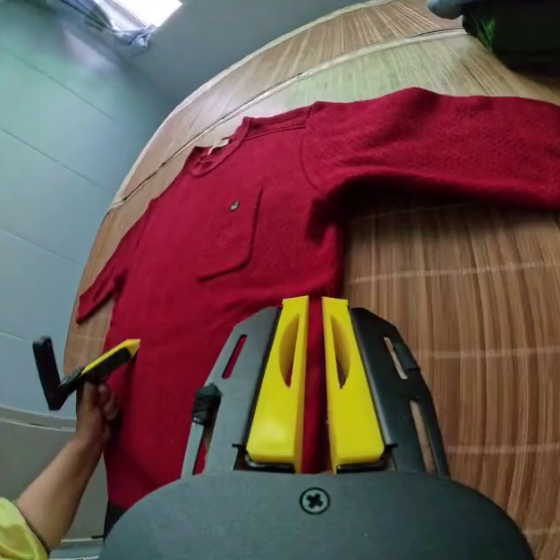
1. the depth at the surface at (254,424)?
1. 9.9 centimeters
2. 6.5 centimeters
2. 6.5 centimeters
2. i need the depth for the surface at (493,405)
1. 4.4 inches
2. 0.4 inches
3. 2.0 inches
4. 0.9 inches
1. 4.4 inches
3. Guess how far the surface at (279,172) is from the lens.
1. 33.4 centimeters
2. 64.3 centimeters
1. 33.4 centimeters
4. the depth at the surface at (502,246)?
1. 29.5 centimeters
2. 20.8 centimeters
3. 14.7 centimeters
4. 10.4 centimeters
3. 14.7 centimeters
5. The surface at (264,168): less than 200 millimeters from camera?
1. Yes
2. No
2. No
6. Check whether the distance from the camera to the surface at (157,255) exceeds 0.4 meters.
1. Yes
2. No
1. Yes
